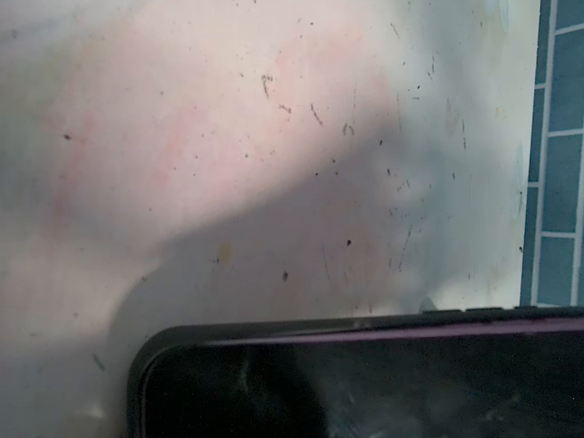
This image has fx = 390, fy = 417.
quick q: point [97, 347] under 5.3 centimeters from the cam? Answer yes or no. no
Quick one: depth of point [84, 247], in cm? 8.1 centimeters
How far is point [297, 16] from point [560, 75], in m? 0.576 meters
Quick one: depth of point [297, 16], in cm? 14.5 centimeters
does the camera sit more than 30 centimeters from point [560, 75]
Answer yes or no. yes
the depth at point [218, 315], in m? 0.116 meters
